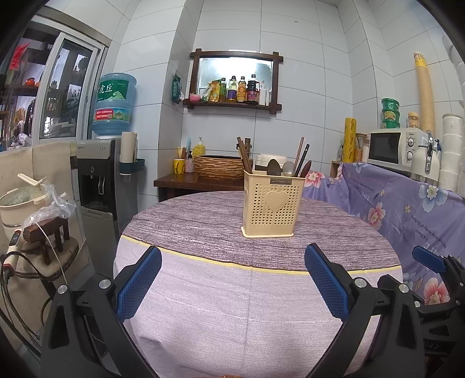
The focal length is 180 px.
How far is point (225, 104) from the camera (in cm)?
121.9
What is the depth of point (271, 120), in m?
1.30
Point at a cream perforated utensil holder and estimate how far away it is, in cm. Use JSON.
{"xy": [272, 198], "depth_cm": 39.9}
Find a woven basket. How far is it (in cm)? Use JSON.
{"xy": [212, 167], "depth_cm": 100.0}
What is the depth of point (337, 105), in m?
1.22
